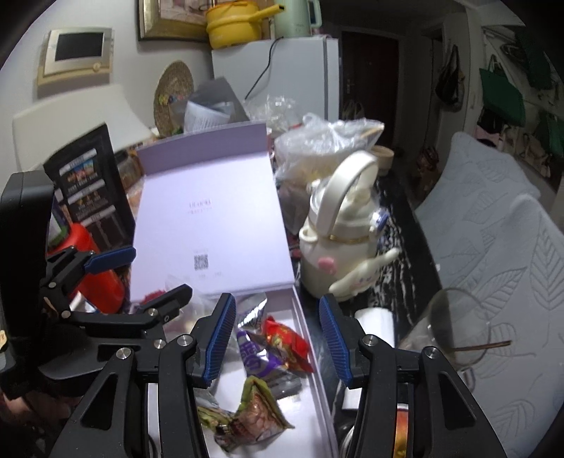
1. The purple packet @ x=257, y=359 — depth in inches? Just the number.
7.8
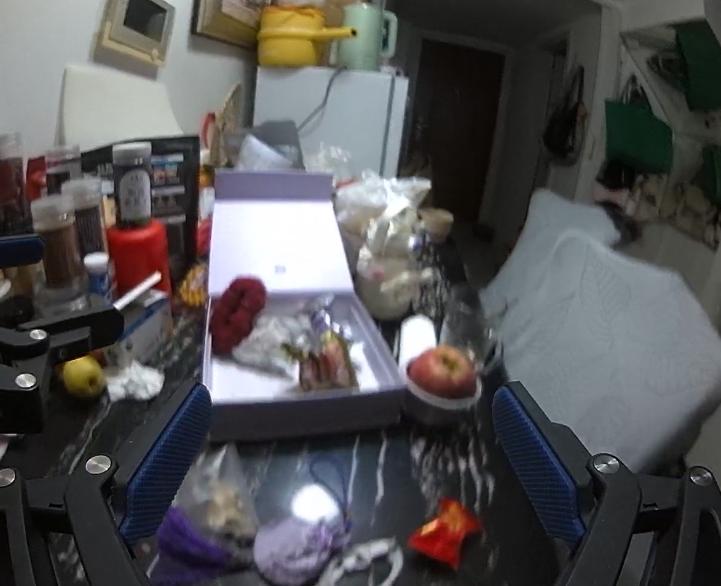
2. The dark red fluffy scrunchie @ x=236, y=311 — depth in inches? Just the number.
19.3
